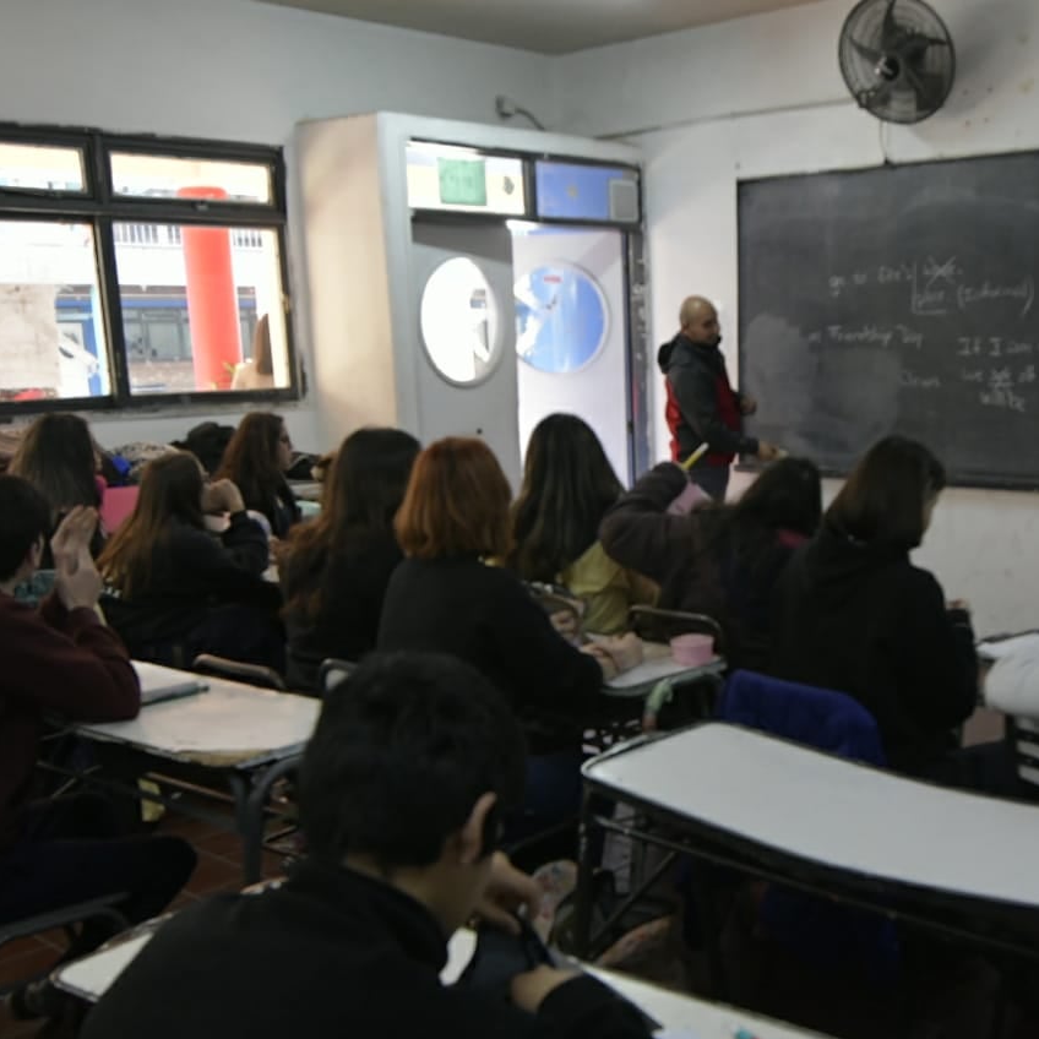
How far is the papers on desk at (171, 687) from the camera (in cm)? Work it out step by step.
Edge pixels: (140, 696), (207, 684)
True span: about 14.8 cm
Span in pixels = sqrt((207 - 140)^2 + (696 - 684)^2) = 68 px
Focal length: about 1330 px
Distance = focal length * true span / span in pixels = 1330 * 14.8 / 68 = 289.5 cm
